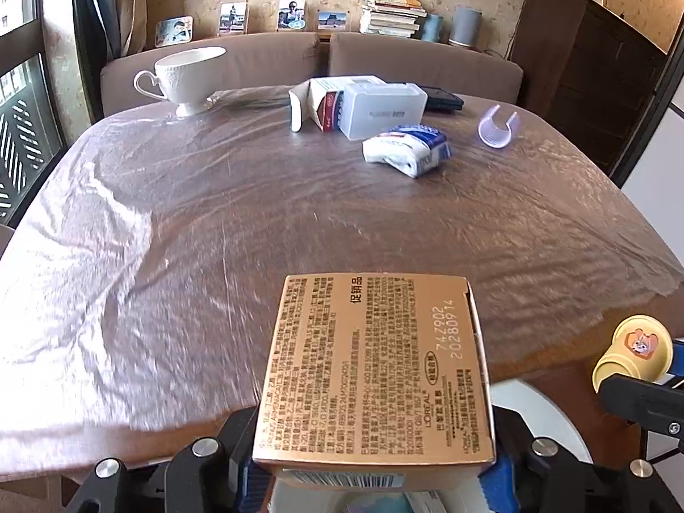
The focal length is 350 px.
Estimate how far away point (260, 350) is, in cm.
16.6
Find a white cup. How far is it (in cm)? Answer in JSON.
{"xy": [188, 77], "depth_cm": 27.2}
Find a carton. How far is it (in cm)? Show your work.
Pixel: (377, 387)
Edge pixels: (264, 381), (488, 381)
Span in pixels = 488 - 264 = 224 px
Actual span ~ 5.5 cm
Distance = focal length * actual span / span in pixels = 350 * 5.5 / 224 = 8.6 cm
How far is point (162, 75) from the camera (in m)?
0.262
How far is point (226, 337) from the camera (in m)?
0.166
